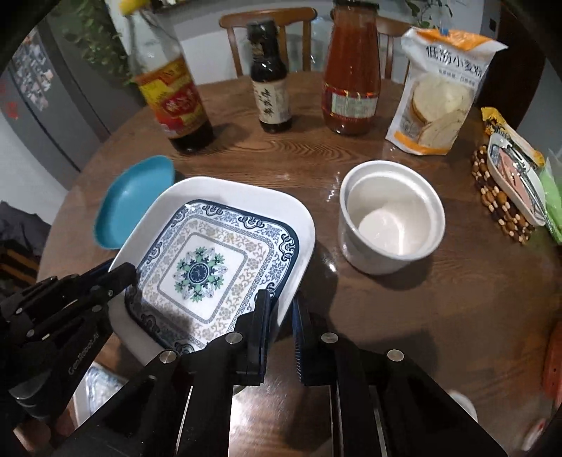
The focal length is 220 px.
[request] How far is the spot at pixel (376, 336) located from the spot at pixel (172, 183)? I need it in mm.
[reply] Just about 252 mm.
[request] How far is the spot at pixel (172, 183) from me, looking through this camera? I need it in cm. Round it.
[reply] 21 cm from the camera.
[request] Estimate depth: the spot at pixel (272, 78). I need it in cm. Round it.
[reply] Close to 20 cm.
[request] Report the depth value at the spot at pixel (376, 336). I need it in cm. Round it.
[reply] Its depth is about 16 cm.
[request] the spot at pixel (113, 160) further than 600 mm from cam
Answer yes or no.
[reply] no
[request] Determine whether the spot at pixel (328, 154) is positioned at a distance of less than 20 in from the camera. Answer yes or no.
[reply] yes
